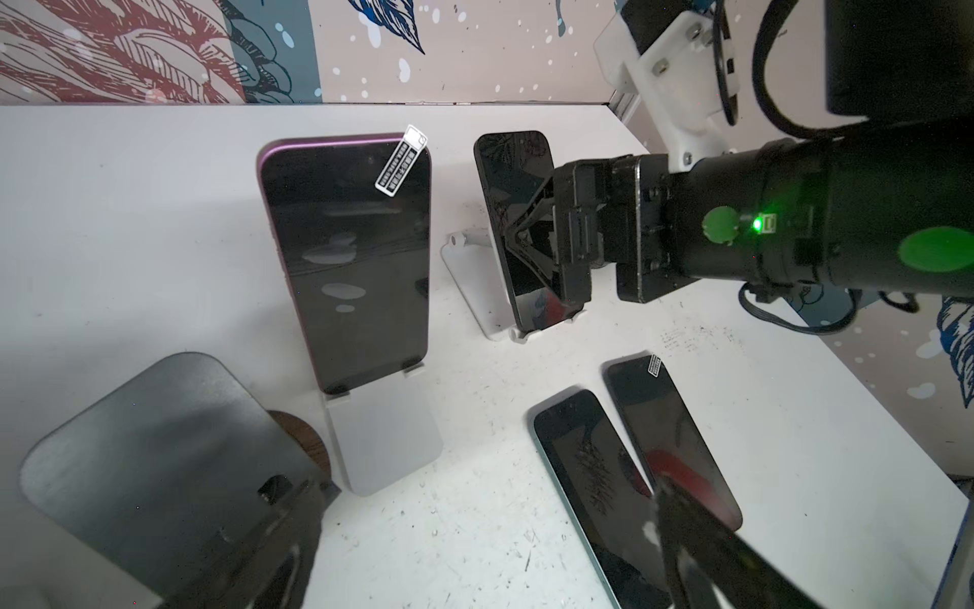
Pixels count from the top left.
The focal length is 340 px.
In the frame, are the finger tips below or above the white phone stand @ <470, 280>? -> The finger tips appear below the white phone stand @ <470, 280> in the frame.
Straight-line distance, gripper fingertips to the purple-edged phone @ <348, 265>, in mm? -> Around 120 millimetres to the purple-edged phone @ <348, 265>.
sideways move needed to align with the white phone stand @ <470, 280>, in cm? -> Around 1.1 centimetres to the left.
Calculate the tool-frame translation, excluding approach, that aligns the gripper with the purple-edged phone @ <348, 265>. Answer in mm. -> To center the purple-edged phone @ <348, 265> on the tool axis, the gripper moves 65 millimetres to the left and 25 millimetres up.
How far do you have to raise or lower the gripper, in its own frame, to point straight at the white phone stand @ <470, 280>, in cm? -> The gripper's vertical error to the white phone stand @ <470, 280>, expressed in its own frame, is 5.3 centimetres down.
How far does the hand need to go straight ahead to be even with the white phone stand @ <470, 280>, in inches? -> The white phone stand @ <470, 280> is 10.0 inches ahead.
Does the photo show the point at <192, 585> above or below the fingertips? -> In the photo, the point at <192, 585> is below the fingertips.
